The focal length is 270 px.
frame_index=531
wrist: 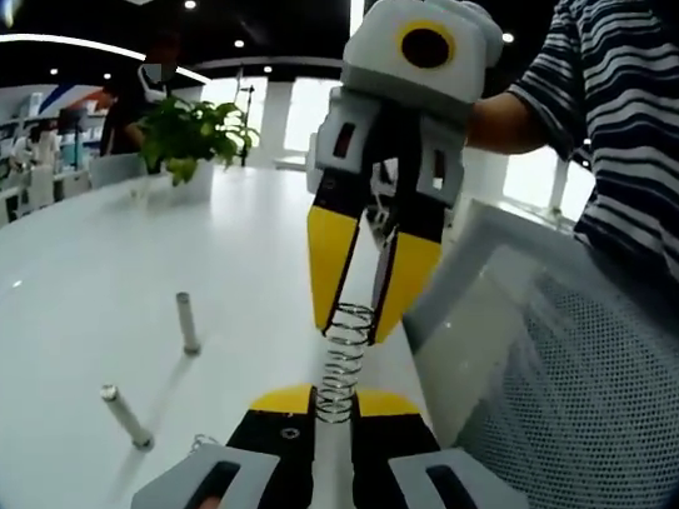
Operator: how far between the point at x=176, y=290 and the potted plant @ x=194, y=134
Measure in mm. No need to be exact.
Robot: 543 mm
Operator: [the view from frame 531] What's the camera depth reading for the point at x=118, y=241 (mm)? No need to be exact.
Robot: 366 mm
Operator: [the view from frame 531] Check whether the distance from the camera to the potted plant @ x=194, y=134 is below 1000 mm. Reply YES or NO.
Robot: YES
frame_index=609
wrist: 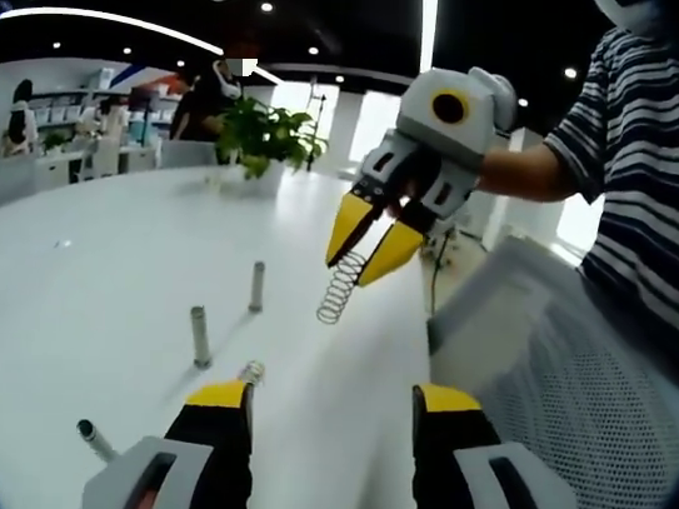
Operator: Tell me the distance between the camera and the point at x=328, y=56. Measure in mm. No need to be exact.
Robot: 3733 mm
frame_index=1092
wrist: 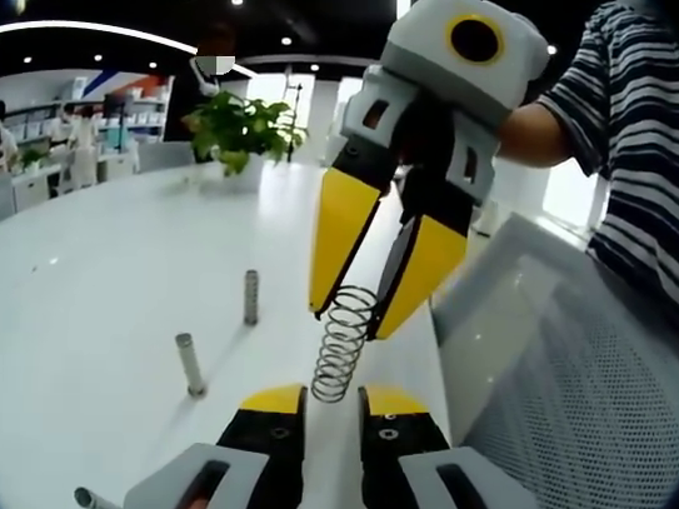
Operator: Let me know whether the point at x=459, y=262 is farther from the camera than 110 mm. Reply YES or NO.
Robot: NO
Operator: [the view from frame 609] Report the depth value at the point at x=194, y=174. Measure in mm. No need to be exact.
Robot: 1033 mm
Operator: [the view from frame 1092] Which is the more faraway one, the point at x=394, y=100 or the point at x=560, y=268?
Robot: The point at x=560, y=268
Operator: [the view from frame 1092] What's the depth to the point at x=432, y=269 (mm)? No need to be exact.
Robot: 85 mm
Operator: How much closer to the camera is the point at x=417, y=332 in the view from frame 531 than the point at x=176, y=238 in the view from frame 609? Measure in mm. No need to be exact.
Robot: 105 mm
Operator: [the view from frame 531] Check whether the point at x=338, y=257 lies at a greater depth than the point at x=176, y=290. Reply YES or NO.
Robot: NO
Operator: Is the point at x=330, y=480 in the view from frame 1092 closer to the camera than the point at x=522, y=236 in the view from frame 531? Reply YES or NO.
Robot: YES
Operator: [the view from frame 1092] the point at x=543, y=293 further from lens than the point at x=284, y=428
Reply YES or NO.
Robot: YES
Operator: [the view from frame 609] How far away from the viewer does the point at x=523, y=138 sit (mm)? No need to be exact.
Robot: 3479 mm
